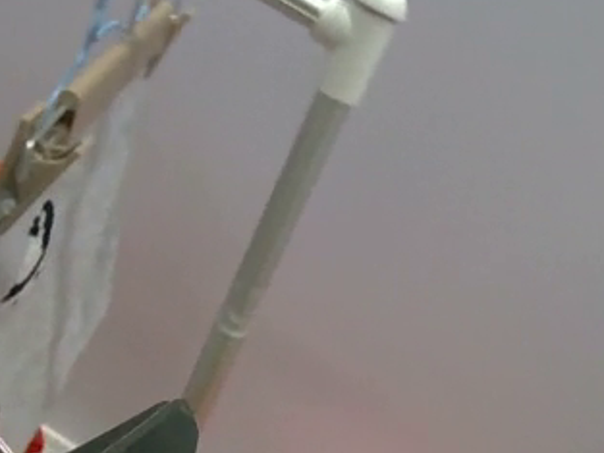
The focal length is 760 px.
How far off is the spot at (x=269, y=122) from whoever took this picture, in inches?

26.1 inches.

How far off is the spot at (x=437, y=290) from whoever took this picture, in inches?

25.5 inches.

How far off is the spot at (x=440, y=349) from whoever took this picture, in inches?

26.0 inches.

